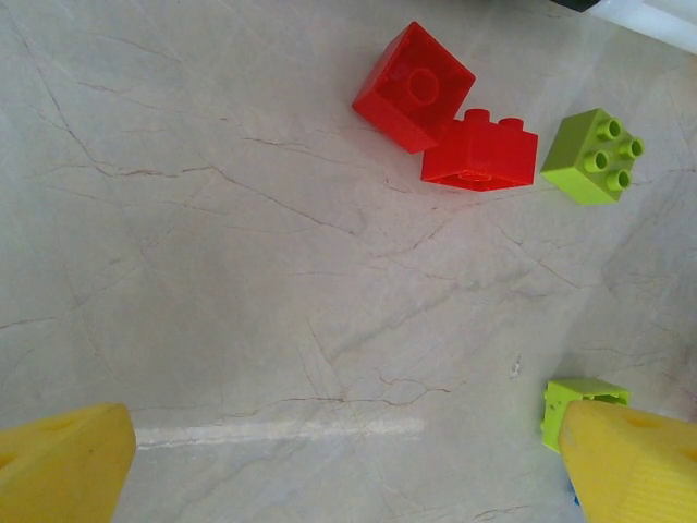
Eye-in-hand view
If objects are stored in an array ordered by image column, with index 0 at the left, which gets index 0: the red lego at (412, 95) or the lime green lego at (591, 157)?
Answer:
the red lego
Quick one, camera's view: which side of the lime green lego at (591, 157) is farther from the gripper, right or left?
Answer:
right
